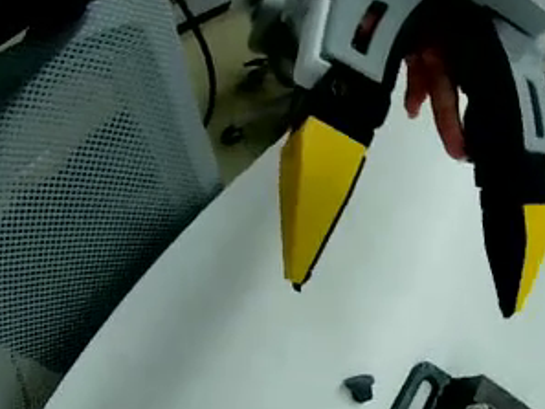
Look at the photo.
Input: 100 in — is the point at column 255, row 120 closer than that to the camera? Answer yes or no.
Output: Yes
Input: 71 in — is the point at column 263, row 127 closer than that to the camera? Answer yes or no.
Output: Yes
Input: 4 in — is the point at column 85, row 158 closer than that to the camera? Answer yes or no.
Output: No
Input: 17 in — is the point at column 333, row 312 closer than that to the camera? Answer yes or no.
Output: Yes
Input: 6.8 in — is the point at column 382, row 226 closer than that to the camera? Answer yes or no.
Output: No
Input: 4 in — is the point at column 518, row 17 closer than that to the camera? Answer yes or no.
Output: No
